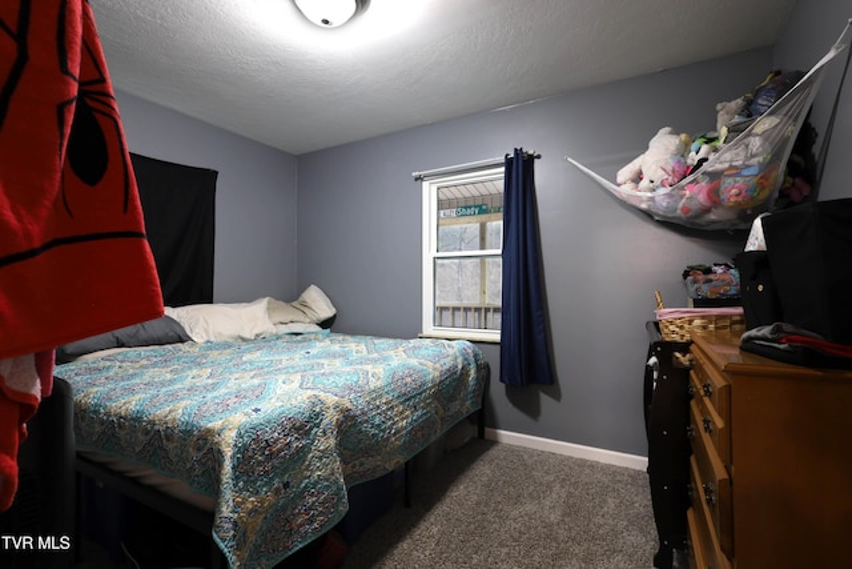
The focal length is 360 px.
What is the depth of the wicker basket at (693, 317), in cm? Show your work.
Edges: (655, 312), (744, 328)
Real span ~ 35.9 cm
Span in pixels = sqrt((744 - 655)**2 + (328 - 312)**2) = 90 px
Distance from the camera = focal length * real span / span in pixels = 360 * 35.9 / 90 = 143.6 cm
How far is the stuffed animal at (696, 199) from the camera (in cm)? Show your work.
Edges: (679, 203), (719, 203)
Real span ~ 19.2 cm
Span in pixels = 719 - 679 = 40 px
Distance from the camera = focal length * real span / span in pixels = 360 * 19.2 / 40 = 172.8 cm
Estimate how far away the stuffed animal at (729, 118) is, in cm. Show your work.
Edges: (743, 95), (720, 141)
Real span ~ 24.2 cm
Span in pixels = sqrt((743 - 720)**2 + (141 - 95)**2) = 51 px
Distance from the camera = focal length * real span / span in pixels = 360 * 24.2 / 51 = 170.8 cm
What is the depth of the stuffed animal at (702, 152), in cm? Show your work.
Edges: (686, 174), (723, 138)
Real span ~ 26.1 cm
Span in pixels = sqrt((723 - 686)**2 + (174 - 138)**2) = 52 px
Distance from the camera = focal length * real span / span in pixels = 360 * 26.1 / 52 = 180.7 cm
